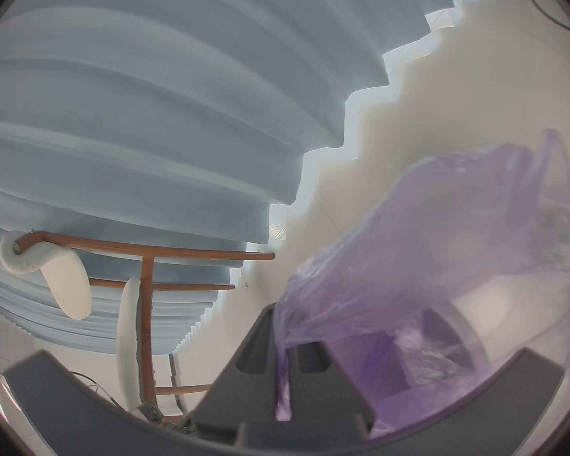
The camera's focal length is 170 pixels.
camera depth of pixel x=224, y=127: 320 millimetres.
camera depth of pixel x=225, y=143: 332 millimetres.
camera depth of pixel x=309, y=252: 488 millimetres.
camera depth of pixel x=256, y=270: 676 millimetres.
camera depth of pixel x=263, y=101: 295 millimetres.
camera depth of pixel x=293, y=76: 261 millimetres.
